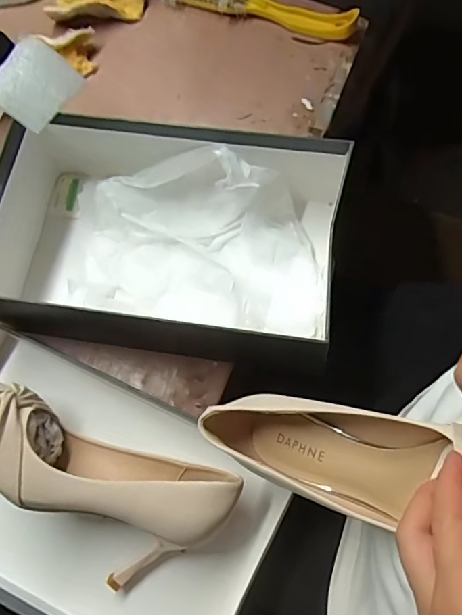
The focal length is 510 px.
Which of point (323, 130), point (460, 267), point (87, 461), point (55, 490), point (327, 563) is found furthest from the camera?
point (460, 267)

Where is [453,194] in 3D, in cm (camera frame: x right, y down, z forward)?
(50.4, -25.5, 114.9)

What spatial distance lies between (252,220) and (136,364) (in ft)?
0.563

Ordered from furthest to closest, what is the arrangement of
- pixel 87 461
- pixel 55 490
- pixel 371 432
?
pixel 87 461 > pixel 55 490 > pixel 371 432

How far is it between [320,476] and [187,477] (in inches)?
4.74

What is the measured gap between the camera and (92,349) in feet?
1.569

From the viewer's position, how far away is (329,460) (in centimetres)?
33.6

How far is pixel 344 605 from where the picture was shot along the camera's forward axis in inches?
13.94

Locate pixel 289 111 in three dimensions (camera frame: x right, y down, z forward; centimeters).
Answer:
(6.3, -20.7, 55.7)

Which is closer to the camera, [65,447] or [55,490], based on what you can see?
[55,490]

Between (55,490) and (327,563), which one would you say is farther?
(327,563)

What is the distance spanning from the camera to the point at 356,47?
568 millimetres

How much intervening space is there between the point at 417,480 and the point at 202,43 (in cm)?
52.3

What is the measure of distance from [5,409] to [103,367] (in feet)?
0.329

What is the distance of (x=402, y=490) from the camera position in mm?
317

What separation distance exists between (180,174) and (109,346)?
0.171 meters

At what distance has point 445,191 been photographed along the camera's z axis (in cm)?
114.8

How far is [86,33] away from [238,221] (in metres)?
0.286

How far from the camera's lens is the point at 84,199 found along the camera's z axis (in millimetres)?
514

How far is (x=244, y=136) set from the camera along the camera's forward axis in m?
0.439

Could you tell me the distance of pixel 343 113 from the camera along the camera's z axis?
41.75 inches

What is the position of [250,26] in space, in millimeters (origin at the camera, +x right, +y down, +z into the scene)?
(23, -314, 598)

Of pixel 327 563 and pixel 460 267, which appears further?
pixel 460 267
